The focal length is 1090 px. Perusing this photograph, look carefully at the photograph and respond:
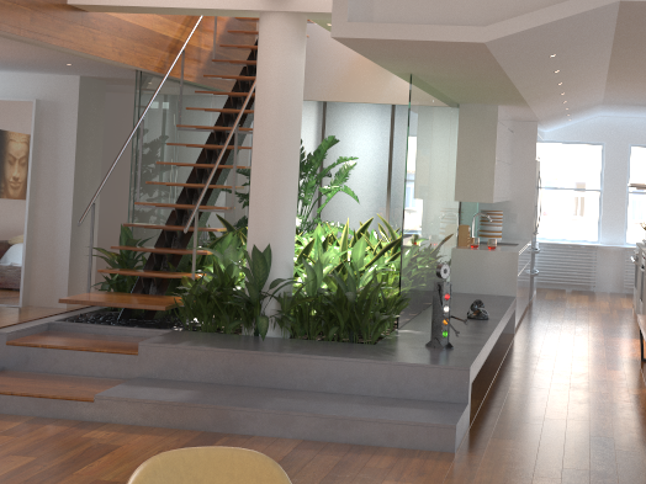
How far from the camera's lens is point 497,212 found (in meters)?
12.5

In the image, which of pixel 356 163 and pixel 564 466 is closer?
pixel 564 466

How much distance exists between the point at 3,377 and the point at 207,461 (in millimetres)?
4374

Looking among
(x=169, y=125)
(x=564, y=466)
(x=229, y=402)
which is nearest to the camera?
(x=564, y=466)

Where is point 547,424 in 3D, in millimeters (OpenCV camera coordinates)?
(1404, 1139, 6803)

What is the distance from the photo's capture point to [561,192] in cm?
1570

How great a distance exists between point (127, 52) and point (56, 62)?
53.7 inches

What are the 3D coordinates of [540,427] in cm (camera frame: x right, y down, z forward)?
(134, 114, 670)

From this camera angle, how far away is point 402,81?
37.8 feet

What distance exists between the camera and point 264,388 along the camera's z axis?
6.86 metres

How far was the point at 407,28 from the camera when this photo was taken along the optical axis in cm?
607

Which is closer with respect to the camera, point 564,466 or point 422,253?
point 564,466

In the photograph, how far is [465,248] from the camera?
11.0m

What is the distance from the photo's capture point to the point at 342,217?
1185cm

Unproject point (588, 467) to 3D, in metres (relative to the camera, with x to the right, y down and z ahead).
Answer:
(1.41, 1.20, 5.80)

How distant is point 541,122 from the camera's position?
43.6 ft

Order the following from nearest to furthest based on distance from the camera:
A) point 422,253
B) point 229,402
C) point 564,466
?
point 564,466 → point 229,402 → point 422,253

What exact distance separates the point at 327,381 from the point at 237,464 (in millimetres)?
3806

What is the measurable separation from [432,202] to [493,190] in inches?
61.4

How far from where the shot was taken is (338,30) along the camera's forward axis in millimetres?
6164

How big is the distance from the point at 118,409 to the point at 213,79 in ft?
16.2

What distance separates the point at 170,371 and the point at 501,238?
636cm
